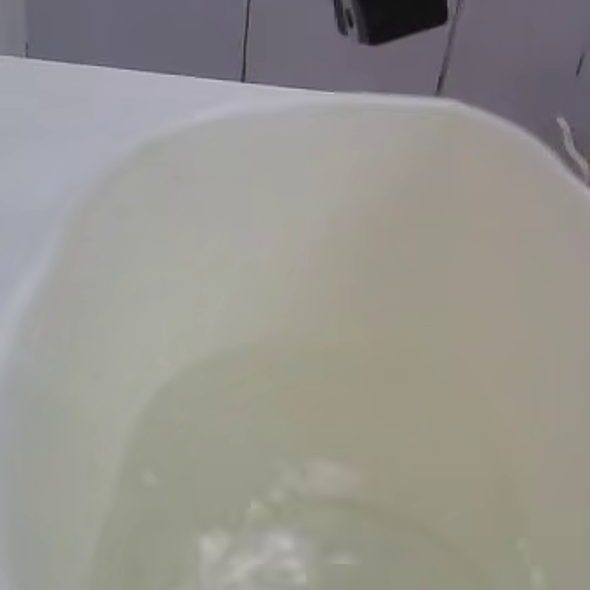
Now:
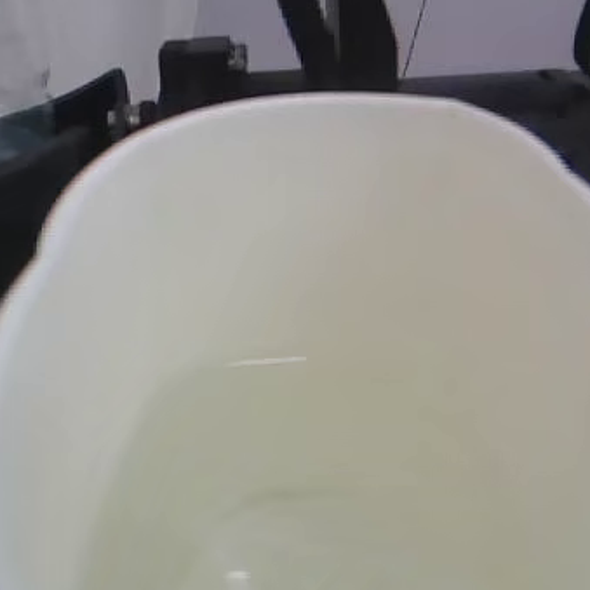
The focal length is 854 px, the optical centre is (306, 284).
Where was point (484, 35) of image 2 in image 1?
out of view
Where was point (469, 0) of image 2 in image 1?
out of view
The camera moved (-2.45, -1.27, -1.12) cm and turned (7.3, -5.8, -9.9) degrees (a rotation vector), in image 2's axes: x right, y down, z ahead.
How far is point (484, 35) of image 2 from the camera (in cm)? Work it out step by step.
Same point in image 1: out of view, so can't triangulate
Depth by eye ≈ 151.6 cm
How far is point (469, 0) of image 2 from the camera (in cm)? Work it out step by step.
Same point in image 1: out of view, so can't triangulate
Depth by eye ≈ 148.6 cm
